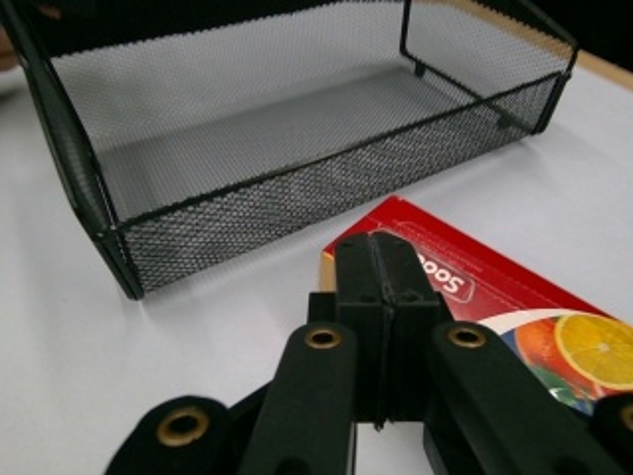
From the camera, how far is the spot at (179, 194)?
about 0.296 meters

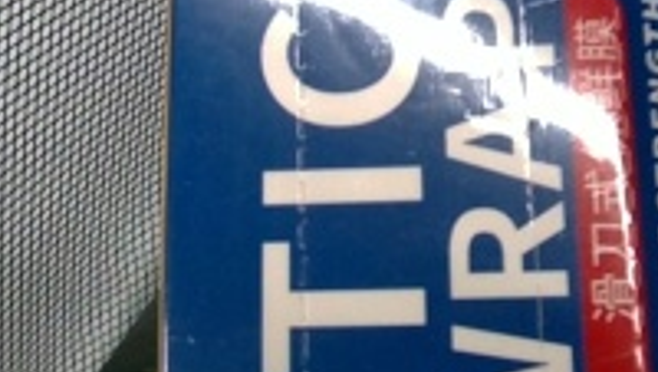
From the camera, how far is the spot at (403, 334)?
about 0.066 meters

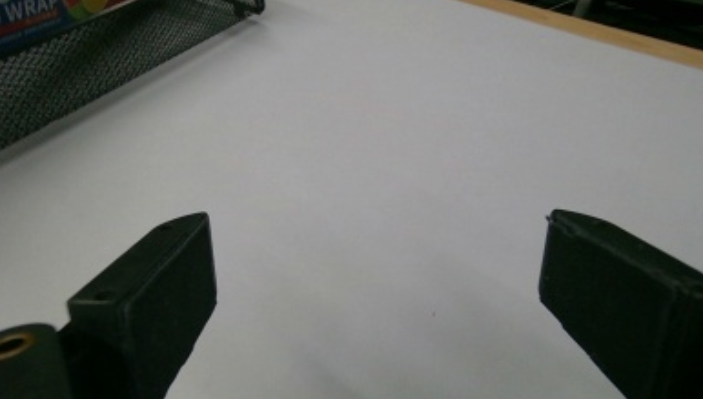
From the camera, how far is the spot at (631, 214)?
about 0.223 meters

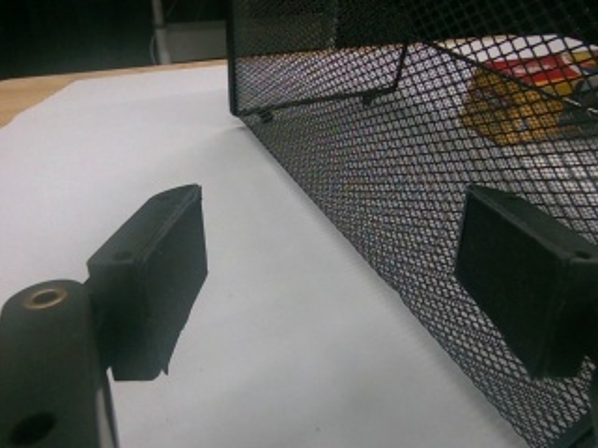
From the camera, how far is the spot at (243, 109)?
about 0.333 meters

